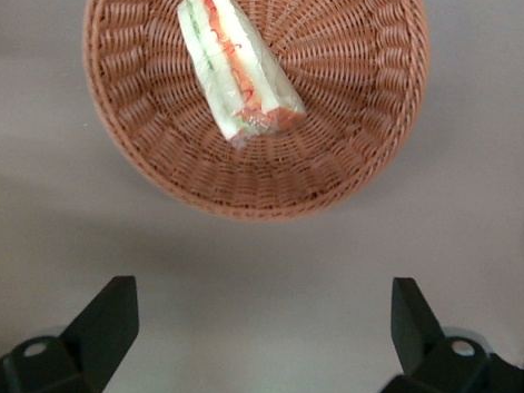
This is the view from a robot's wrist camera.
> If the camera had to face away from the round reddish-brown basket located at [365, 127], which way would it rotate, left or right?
left
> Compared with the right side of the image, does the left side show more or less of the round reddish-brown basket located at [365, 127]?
less
